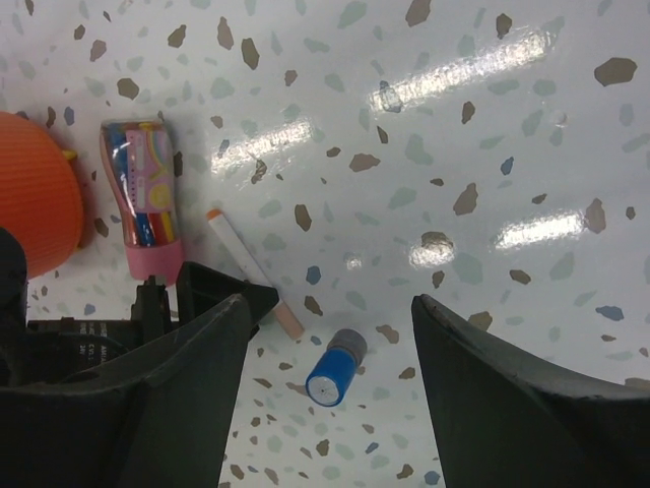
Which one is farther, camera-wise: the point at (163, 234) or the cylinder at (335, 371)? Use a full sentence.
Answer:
Of the point at (163, 234) and the cylinder at (335, 371), the more remote from the camera is the point at (163, 234).
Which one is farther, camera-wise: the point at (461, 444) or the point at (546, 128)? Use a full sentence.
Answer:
Of the point at (461, 444) and the point at (546, 128), the more remote from the camera is the point at (546, 128).
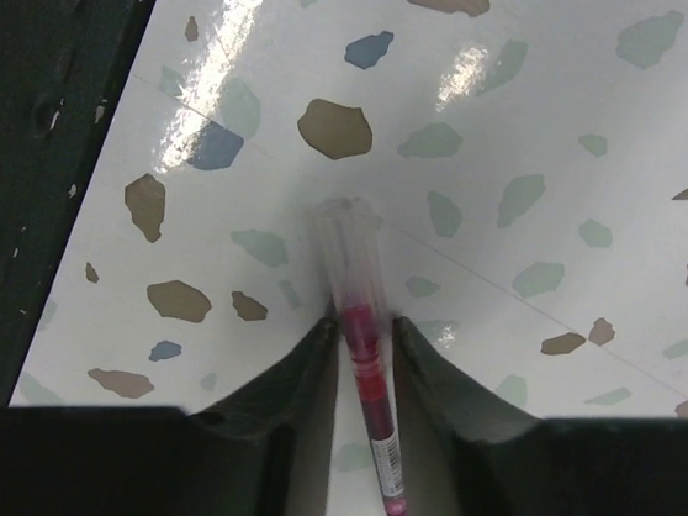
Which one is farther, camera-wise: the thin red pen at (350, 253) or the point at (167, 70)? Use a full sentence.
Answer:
Of the thin red pen at (350, 253) and the point at (167, 70), the more remote from the camera is the thin red pen at (350, 253).
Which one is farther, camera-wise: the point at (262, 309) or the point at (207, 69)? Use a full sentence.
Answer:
Of the point at (262, 309) and the point at (207, 69), the more remote from the camera is the point at (262, 309).
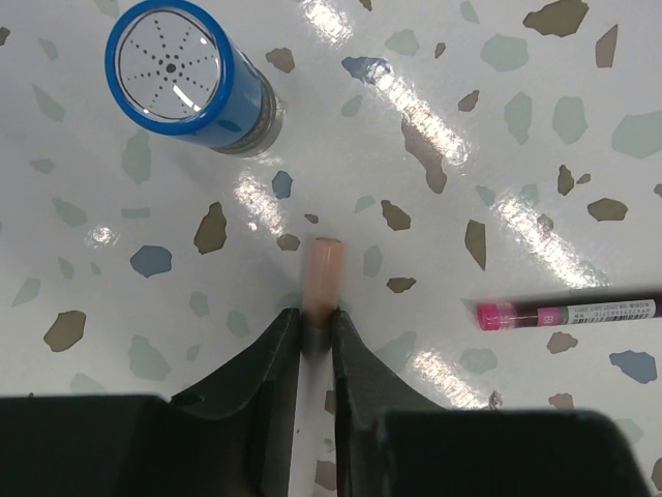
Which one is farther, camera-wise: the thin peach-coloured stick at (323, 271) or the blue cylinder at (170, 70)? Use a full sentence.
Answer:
Of the thin peach-coloured stick at (323, 271) and the blue cylinder at (170, 70), the more remote from the camera is the thin peach-coloured stick.
